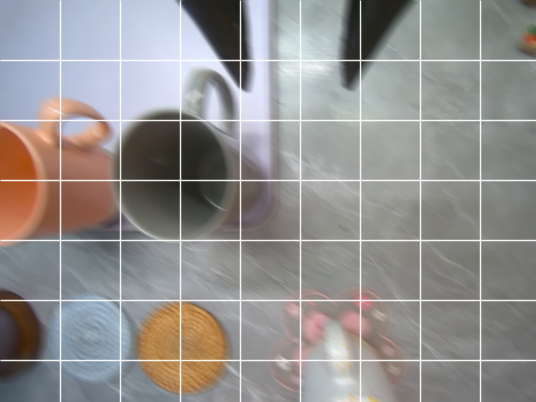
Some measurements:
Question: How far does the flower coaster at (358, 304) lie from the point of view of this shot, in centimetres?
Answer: 24.8 cm.

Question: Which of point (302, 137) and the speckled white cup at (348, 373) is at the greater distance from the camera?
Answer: Point (302, 137).

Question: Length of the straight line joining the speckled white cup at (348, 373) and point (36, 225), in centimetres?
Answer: 26.6 cm.

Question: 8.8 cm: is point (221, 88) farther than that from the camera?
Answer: Yep.

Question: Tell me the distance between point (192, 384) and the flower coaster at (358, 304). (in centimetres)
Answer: 22.4 cm.

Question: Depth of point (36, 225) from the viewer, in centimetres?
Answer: 19.7 cm.

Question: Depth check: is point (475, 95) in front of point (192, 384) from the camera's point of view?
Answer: Yep.

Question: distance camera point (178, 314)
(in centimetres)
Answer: 28.3 cm.

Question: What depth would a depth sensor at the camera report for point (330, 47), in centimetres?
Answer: 23.8 cm.

